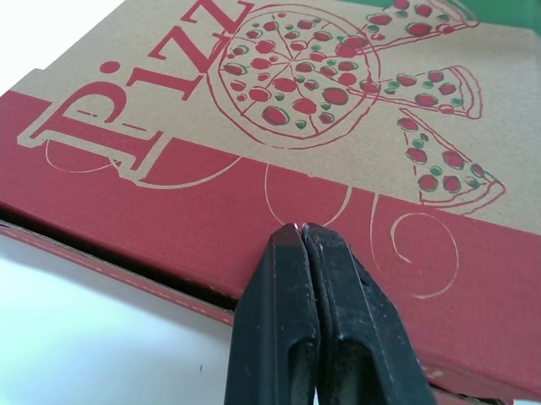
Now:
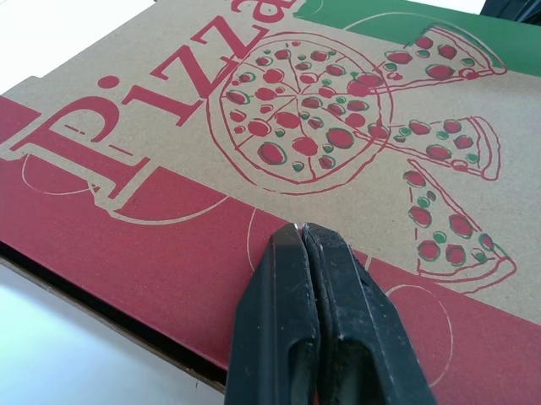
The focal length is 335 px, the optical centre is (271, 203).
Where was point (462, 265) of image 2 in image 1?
[459, 191]
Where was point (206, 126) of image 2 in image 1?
[210, 97]
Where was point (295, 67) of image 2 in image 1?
[284, 36]
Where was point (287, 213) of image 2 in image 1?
[298, 165]
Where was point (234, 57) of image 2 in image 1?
[225, 33]
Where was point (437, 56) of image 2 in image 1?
[415, 16]
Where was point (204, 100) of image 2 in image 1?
[204, 75]
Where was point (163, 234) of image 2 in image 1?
[186, 194]
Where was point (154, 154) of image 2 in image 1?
[166, 128]
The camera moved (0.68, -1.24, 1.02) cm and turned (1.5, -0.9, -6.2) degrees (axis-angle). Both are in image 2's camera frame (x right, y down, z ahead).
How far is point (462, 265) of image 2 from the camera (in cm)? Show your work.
In image 1: (459, 191)
Lens distortion: small
Corrected for the turn = (459, 191) rotated by (-1.5, 0.9, 6.2) degrees = (466, 221)
Parallax in y = 221 - 265 = -44 px
Pixels from centre = 221 - 203 = 18 px
Depth = (focal length × move down - pixels from centre × move ahead) / parallax = (335 × (-1.24) - 18 × 1.02) / (-44) = (-415.4 - 18.36) / (-44) = -433.76 / (-44) = 9.9 cm
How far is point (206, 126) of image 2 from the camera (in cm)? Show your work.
In image 1: (210, 97)
Lens distortion: small
Corrected for the turn = (210, 97) rotated by (-1.5, 0.9, 6.2) degrees = (227, 101)
Parallax in y = 101 - 126 = -25 px
Pixels from centre = 101 - 203 = -102 px
Depth = (focal length × move down - pixels from centre × move ahead) / parallax = (335 × (-1.24) - (-102) × 1.02) / (-25) = (-415.4 - (-104.04)) / (-25) = -311.36 / (-25) = 12.5 cm
